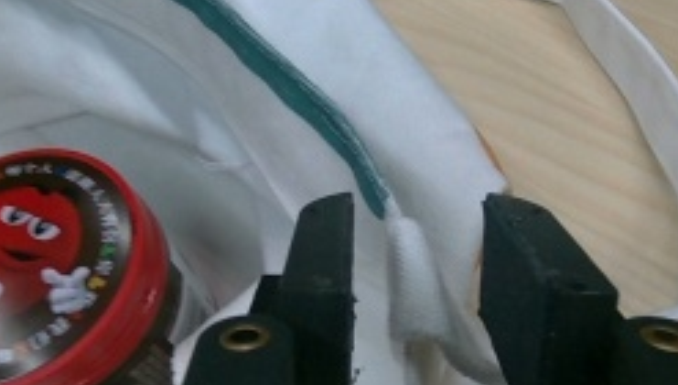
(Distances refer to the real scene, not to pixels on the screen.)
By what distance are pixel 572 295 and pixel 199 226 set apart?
174 mm

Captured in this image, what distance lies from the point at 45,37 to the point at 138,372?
12.2 cm

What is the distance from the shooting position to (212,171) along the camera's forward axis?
237mm

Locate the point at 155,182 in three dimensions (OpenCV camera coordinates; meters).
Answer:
(-0.072, -0.004, 0.238)

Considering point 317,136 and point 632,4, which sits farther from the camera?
point 632,4

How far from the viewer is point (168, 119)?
0.636ft

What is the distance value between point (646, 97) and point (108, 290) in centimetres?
20.9

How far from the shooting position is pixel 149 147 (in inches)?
9.74

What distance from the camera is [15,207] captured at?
0.148 metres

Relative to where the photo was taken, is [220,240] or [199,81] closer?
[199,81]

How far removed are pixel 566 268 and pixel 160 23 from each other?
13.9 cm

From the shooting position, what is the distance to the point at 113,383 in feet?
0.468

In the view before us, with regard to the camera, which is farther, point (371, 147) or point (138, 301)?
point (371, 147)

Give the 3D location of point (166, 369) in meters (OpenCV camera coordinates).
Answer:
(-0.045, 0.046, 0.155)

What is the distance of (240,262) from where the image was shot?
217 millimetres

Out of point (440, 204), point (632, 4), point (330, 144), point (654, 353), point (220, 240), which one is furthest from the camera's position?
point (632, 4)

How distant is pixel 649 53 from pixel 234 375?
0.231 m

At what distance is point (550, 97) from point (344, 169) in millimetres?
153

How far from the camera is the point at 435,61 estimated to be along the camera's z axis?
0.261 metres

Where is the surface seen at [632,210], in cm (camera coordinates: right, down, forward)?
(10.9, 0.7, 21.6)

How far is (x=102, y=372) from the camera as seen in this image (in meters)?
0.137

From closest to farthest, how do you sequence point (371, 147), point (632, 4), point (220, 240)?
point (371, 147) → point (220, 240) → point (632, 4)

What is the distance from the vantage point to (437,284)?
8.4cm
